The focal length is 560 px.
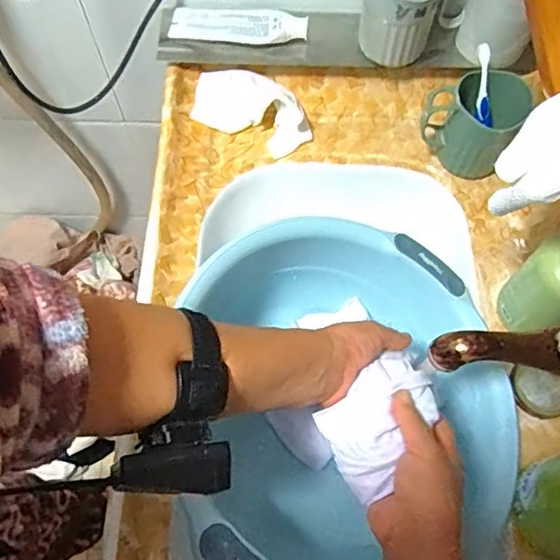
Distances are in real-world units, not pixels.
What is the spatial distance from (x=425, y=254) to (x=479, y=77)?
0.22m

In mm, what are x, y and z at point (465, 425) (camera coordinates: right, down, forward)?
(198, 155, 596)

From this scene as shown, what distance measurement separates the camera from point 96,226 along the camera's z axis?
1.30 metres

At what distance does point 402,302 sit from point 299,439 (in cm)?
19.8

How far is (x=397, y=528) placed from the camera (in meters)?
0.40

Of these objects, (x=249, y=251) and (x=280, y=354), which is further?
(x=249, y=251)

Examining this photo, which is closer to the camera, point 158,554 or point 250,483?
point 158,554

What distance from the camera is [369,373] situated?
472mm

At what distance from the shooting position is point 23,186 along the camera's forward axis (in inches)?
47.75

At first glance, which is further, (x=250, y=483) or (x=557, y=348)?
(x=250, y=483)

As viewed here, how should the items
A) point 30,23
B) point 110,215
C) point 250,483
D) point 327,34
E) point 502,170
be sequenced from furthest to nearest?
point 110,215 > point 30,23 > point 327,34 > point 250,483 > point 502,170

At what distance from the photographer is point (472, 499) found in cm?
55.1

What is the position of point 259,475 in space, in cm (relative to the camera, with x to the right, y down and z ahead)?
(-2.2, 21.0, 60.6)

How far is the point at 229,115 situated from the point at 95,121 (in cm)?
33.4

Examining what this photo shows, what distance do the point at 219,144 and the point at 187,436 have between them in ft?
1.48

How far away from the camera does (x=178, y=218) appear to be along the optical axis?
2.135 feet

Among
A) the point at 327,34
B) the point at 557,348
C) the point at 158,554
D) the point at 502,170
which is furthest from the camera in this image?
the point at 327,34

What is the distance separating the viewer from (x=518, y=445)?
0.55 m

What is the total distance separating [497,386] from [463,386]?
0.126 feet

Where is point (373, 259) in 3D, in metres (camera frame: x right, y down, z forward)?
(0.103, -0.023, 0.611)

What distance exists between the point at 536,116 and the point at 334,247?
246mm

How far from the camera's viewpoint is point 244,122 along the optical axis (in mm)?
717

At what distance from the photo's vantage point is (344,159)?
70.6 cm
